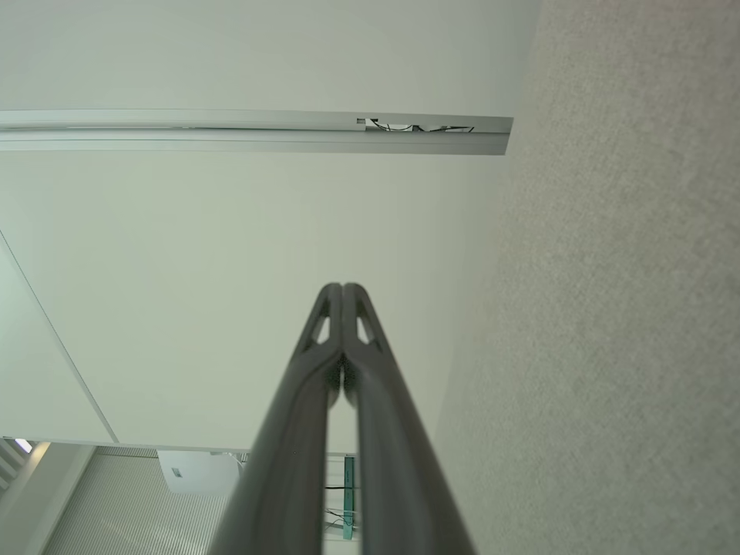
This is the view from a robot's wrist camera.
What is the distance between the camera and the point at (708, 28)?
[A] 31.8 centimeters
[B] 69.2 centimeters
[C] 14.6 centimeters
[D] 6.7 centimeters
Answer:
[C]
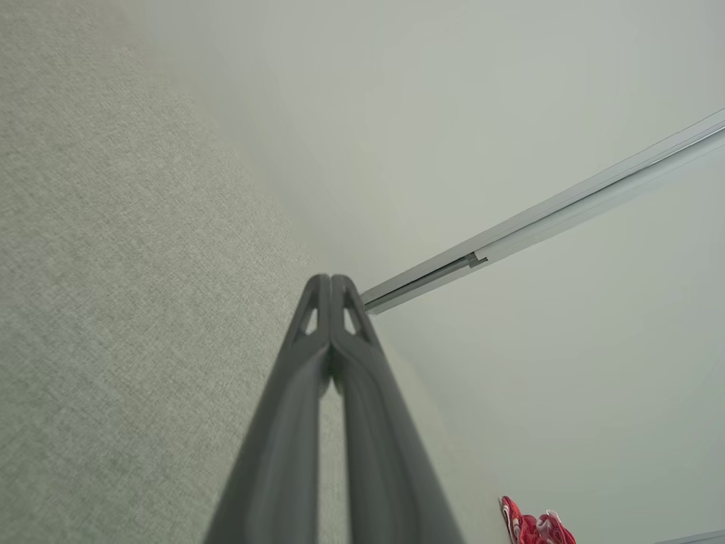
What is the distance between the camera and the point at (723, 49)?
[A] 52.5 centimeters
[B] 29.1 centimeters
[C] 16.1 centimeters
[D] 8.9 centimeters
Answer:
[A]
